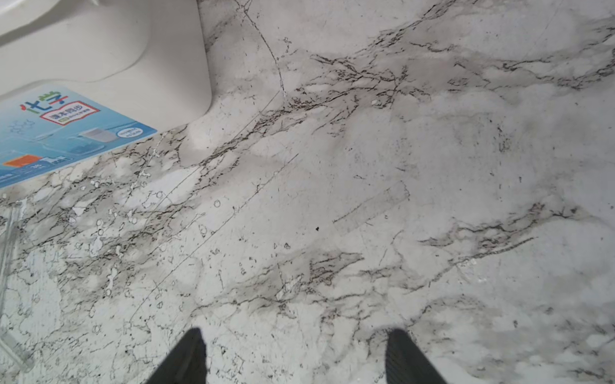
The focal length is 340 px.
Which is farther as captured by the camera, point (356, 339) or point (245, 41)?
point (245, 41)

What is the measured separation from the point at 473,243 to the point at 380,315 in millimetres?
77

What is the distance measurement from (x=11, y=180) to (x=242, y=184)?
0.672ft

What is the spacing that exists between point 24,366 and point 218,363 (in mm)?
168

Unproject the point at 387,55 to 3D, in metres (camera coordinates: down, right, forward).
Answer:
(-0.103, 0.063, 0.262)

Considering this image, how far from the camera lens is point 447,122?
0.247 m

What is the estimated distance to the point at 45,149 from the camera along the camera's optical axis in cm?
24.4

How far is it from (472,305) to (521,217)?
64mm

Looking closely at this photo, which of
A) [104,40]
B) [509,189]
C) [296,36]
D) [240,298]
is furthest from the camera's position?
[296,36]

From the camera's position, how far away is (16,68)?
0.505 ft

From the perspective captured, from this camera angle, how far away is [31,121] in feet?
0.667

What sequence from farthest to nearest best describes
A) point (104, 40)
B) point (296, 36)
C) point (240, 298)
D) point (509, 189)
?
point (296, 36) → point (240, 298) → point (509, 189) → point (104, 40)

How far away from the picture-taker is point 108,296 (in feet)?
0.906

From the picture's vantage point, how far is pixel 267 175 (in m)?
0.266

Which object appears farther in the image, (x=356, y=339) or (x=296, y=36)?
(x=296, y=36)

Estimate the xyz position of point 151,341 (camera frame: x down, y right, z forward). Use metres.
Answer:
(0.105, -0.119, 0.264)

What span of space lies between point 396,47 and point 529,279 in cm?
17.8

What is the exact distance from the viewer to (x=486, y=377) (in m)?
0.222

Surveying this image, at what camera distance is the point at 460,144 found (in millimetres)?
243

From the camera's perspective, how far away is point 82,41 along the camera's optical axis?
151mm

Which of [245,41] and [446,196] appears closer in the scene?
[446,196]

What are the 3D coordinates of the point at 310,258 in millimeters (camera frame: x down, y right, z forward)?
(44, 1, 251)

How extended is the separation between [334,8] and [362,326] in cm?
23.5
